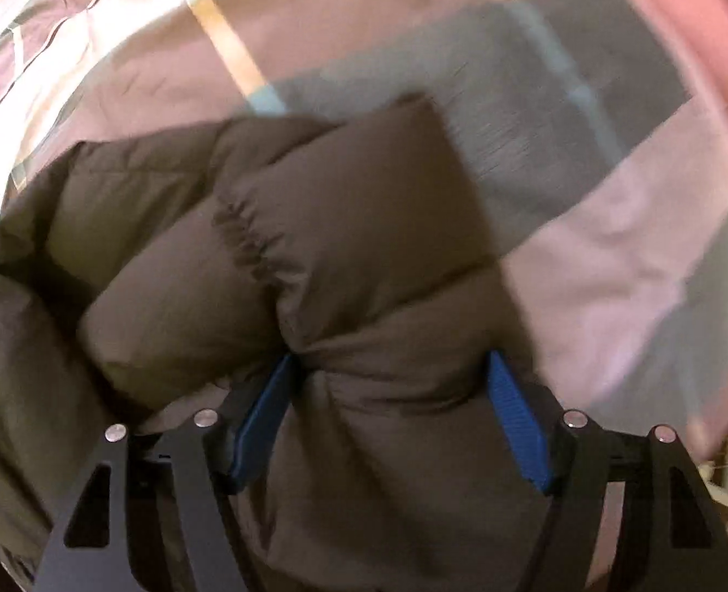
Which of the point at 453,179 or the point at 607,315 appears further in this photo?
the point at 607,315

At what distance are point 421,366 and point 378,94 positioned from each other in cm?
12.5

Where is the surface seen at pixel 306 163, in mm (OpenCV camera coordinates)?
(-21, -46, 109)

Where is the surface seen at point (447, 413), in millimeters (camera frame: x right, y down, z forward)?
(30, 44, 115)

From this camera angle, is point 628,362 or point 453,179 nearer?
point 453,179

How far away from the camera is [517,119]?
0.482 ft

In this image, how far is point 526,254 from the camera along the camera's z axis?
0.15 meters

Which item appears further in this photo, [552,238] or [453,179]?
[552,238]

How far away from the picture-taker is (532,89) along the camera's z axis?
14.6 centimetres

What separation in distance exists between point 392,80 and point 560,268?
5.07 inches

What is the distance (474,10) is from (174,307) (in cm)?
22.7

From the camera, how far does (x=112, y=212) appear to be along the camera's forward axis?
4.74 inches

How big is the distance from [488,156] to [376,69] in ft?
0.24

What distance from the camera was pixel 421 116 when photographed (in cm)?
11.6

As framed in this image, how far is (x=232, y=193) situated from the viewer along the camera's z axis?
0.380 feet

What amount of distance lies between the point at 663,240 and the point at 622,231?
0.05 m

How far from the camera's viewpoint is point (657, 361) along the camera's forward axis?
15.8 centimetres

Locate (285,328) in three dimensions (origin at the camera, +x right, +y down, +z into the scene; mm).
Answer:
(-28, 12, 116)

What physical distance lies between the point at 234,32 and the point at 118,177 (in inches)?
3.95

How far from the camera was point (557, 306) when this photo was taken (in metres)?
0.15

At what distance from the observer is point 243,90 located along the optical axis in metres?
0.14
